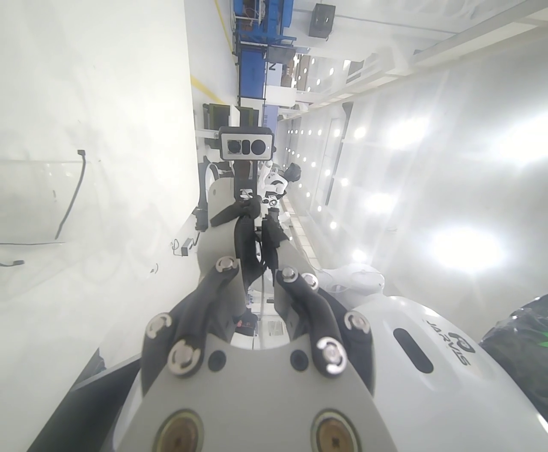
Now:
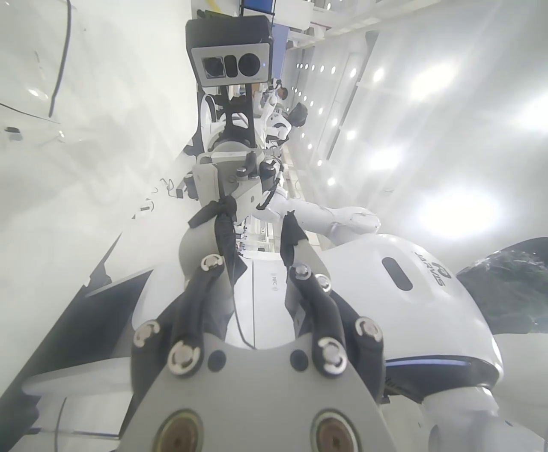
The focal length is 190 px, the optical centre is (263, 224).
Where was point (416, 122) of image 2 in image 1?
[403, 167]
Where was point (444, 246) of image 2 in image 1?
[467, 285]
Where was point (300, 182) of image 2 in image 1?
[303, 227]
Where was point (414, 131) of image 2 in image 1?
[403, 175]
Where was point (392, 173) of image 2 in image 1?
[392, 214]
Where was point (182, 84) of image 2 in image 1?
[185, 171]
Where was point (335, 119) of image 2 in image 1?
[327, 170]
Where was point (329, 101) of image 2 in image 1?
[320, 156]
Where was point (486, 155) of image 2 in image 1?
[478, 190]
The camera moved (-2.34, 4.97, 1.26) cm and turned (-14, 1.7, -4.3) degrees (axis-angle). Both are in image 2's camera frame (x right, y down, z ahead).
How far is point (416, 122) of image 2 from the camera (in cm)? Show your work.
In image 1: (403, 167)
Lens distortion: small
Without the rotation = (403, 167) rotated by (14, -1.7, 4.3) degrees = (414, 125)
Parallax in y = 125 - 122 = 3 px, too small to triangulate
Depth by eye: about 380.8 cm
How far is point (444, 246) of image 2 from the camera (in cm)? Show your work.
In image 1: (467, 285)
Lens distortion: small
Without the rotation = (467, 285) rotated by (14, -1.7, 4.3) degrees = (442, 249)
Parallax in y = 249 - 246 = 3 px, too small to triangulate
Depth by eye: about 347.3 cm
